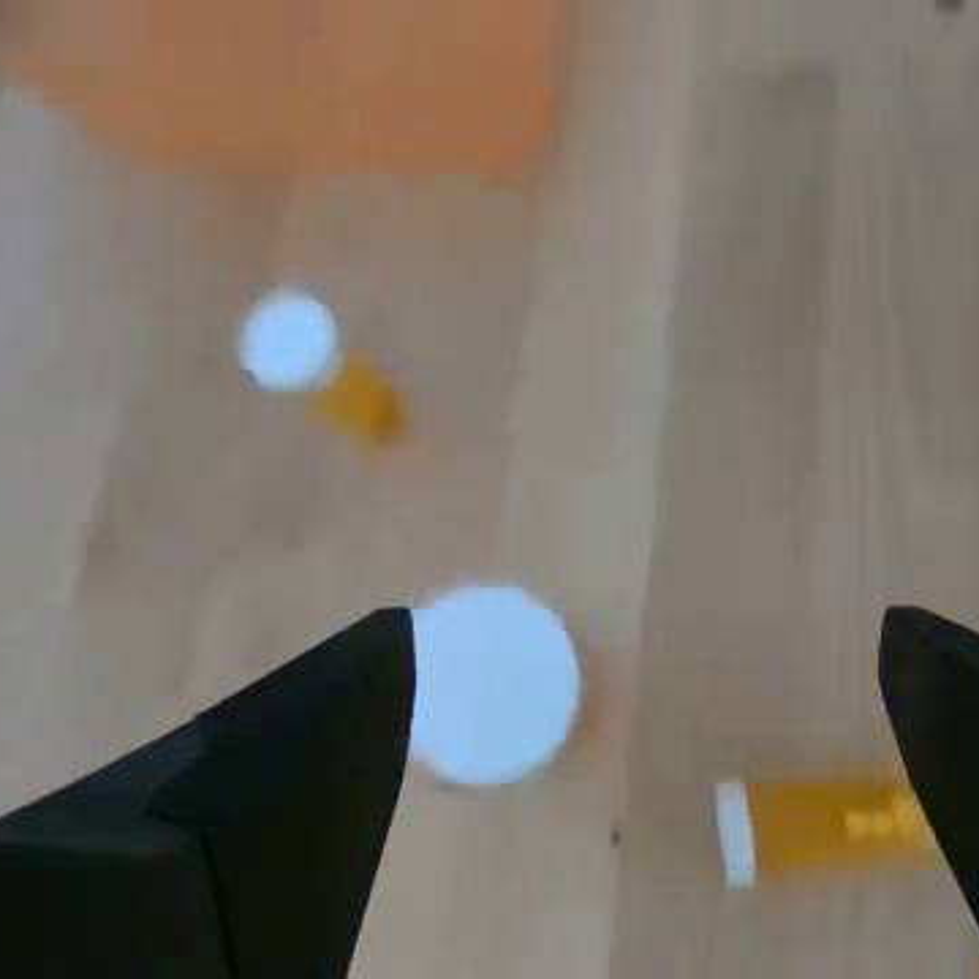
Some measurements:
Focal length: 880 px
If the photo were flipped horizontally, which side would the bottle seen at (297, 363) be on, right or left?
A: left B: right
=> B
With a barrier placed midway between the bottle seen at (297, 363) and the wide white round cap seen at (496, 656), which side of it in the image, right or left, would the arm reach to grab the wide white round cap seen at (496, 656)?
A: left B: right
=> B
